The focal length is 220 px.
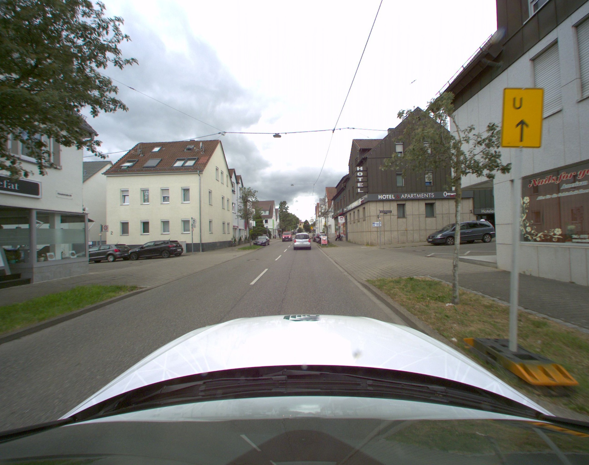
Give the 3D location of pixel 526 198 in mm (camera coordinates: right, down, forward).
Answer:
(6870, -986, 6651)

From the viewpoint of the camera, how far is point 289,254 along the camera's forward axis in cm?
1702

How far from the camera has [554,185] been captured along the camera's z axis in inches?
234

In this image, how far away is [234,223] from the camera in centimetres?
3144

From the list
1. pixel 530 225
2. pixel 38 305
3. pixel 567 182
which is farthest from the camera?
pixel 530 225

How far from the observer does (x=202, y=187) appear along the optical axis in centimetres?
2090

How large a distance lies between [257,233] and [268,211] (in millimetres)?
14522

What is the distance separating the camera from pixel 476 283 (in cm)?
577

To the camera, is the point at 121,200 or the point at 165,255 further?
the point at 121,200

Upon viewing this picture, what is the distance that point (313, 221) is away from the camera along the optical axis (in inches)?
2326

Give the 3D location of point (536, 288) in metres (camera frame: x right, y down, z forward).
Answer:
(5.38, 1.28, 4.98)

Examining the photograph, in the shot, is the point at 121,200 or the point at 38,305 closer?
the point at 38,305

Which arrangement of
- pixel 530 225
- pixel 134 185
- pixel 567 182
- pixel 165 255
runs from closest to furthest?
1. pixel 567 182
2. pixel 530 225
3. pixel 165 255
4. pixel 134 185

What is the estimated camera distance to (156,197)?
21.0m

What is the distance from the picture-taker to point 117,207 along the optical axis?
825 inches

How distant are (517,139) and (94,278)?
12.4 metres

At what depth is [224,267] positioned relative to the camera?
36.4 ft

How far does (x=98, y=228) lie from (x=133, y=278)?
22.0 metres

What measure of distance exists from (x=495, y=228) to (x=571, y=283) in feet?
7.90

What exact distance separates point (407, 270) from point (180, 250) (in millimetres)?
16859

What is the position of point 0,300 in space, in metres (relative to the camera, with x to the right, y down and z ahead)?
(-7.75, 1.78, 5.73)

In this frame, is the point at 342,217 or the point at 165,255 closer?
the point at 165,255

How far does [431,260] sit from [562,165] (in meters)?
5.33
